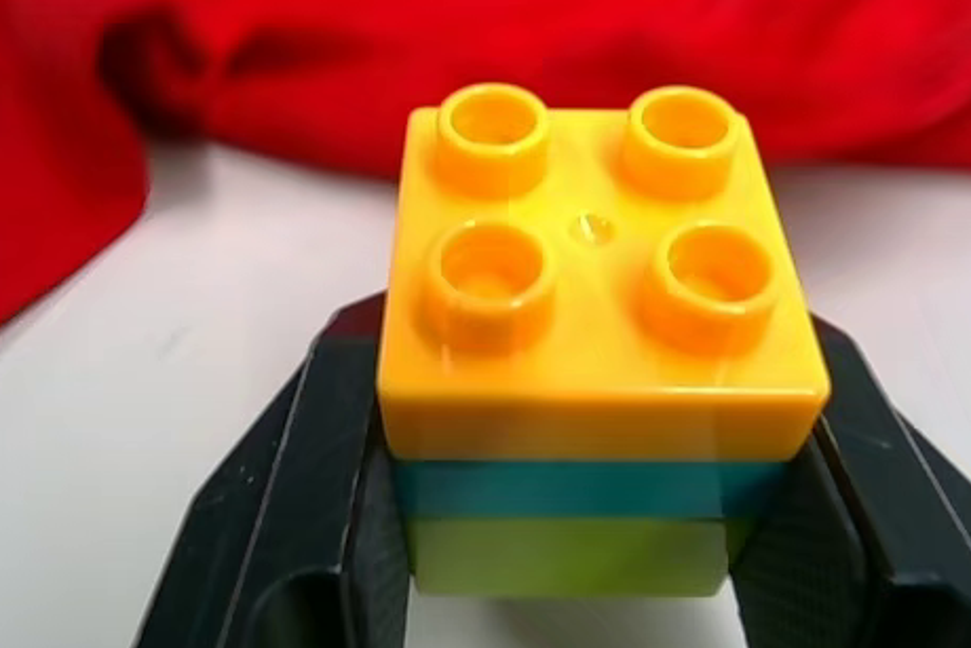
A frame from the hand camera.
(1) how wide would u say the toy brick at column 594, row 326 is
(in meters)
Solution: Somewhere near 0.033 m.
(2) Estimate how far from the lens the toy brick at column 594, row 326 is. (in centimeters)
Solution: It's 6.4 cm away.
